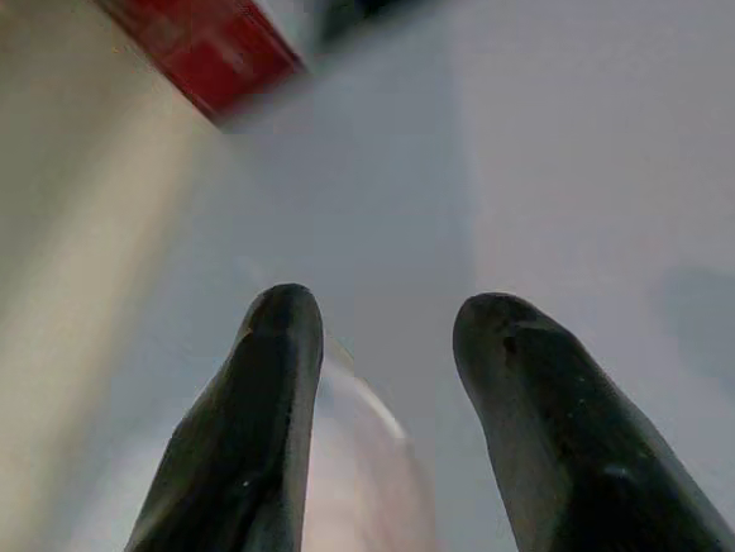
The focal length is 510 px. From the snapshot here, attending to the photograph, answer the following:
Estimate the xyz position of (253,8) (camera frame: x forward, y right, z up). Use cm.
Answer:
(53.6, -12.1, 28.4)

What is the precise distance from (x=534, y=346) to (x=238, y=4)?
57.1cm

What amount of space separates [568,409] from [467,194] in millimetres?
270

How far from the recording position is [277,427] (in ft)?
0.198

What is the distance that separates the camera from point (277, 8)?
55.3 centimetres

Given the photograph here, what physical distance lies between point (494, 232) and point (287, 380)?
0.239m

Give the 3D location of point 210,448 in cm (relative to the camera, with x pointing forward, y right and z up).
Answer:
(5.8, -1.8, -2.0)

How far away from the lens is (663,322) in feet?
0.674

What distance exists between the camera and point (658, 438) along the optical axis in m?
0.062

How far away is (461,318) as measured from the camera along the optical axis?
0.330 feet

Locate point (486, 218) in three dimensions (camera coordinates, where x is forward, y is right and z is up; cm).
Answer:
(30.0, 6.9, 3.4)

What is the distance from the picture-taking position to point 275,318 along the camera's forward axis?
79 millimetres

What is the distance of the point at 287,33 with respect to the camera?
1.836 feet

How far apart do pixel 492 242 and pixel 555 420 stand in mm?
227

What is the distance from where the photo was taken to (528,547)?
69 mm

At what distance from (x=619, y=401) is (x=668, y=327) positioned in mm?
163

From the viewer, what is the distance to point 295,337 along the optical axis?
2.96 inches
